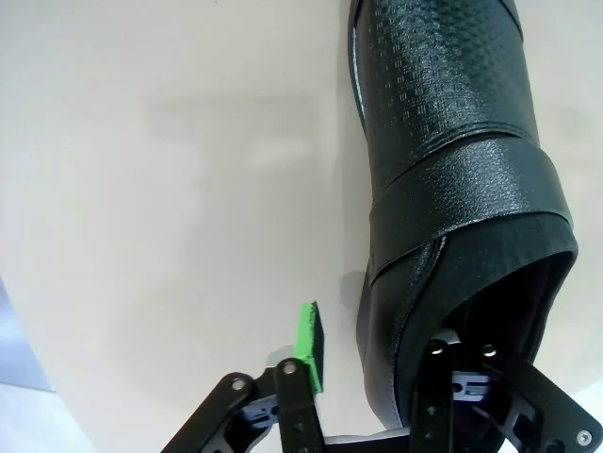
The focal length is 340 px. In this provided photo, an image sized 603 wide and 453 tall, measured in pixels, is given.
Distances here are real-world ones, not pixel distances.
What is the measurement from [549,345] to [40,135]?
39.9 centimetres

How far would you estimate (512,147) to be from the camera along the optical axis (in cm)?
8.5

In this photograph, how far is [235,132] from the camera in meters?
0.152

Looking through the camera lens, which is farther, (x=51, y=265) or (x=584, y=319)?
(x=584, y=319)

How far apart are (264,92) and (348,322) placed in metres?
0.133

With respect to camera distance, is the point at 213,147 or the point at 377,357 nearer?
the point at 377,357

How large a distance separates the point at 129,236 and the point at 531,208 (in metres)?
0.175

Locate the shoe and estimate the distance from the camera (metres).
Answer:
[453,123], 0.091 metres

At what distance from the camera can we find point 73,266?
0.542ft

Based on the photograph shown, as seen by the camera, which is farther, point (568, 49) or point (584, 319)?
point (584, 319)

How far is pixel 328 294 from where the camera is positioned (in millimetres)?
186

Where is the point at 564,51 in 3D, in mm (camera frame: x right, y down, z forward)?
(168, -116, 150)

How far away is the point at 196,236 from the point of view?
0.549 feet

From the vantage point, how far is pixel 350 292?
0.187 metres

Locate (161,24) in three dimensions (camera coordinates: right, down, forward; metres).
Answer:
(-0.066, -0.097, 0.130)

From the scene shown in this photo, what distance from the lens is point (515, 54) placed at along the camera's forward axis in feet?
0.344

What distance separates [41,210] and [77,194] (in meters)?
0.029

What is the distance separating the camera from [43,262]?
162mm
